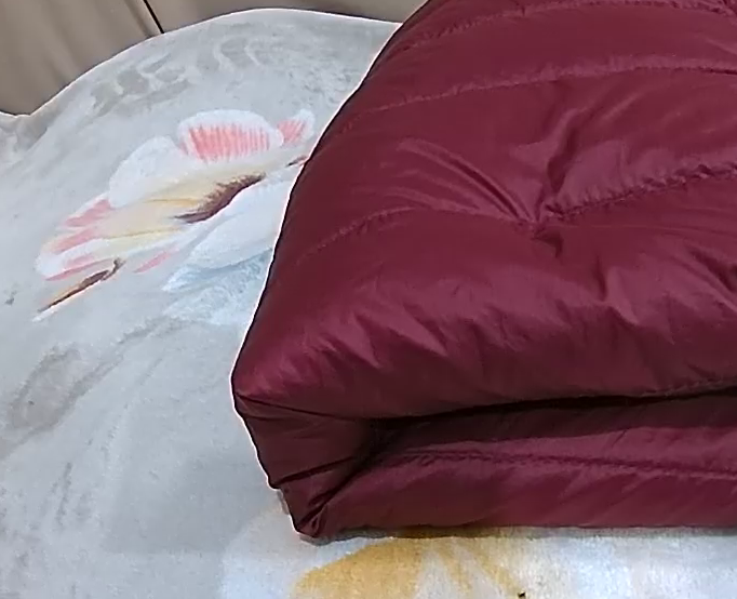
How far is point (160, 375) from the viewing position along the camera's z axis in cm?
27.0

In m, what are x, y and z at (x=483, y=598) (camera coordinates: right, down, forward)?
(0.027, 0.072, 0.148)

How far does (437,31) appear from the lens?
0.250m

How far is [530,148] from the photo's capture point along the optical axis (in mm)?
176

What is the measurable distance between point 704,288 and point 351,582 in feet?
0.369

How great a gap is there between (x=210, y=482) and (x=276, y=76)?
40.6cm

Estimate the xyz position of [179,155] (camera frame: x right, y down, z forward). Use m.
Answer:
(-0.142, -0.112, 0.483)

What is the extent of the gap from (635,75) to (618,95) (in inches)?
0.58

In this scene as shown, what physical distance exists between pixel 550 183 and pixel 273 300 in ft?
0.254

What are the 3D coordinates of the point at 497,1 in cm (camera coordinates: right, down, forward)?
(4.8, -12.5, 25.3)

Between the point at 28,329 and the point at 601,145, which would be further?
the point at 28,329

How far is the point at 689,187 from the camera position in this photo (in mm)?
153

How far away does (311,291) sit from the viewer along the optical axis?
0.536 feet

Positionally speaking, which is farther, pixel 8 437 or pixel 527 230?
pixel 8 437

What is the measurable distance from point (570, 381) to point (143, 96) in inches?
19.83

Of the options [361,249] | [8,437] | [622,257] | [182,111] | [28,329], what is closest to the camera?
[622,257]

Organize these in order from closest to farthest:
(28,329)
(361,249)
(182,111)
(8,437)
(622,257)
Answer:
(622,257) < (361,249) < (8,437) < (28,329) < (182,111)

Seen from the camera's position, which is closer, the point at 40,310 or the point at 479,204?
the point at 479,204

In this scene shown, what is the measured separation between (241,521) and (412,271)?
3.68 inches

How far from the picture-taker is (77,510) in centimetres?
21.0

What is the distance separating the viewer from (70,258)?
41.9 centimetres

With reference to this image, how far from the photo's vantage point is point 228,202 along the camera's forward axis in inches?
15.99

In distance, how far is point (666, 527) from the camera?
148 millimetres
